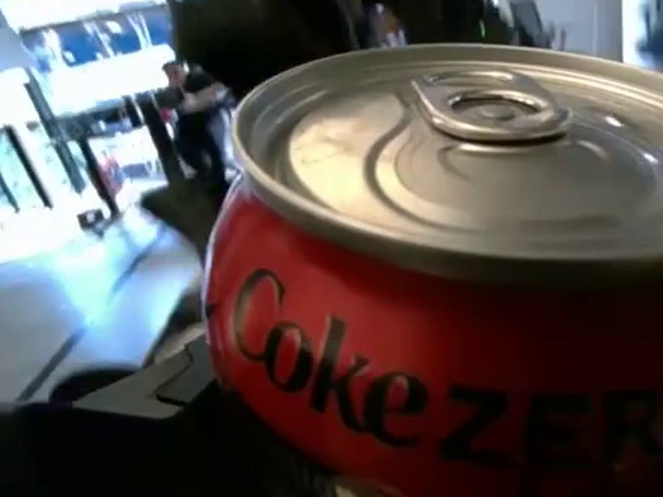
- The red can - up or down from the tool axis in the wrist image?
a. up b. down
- a.
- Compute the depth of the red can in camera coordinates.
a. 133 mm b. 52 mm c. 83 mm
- b.
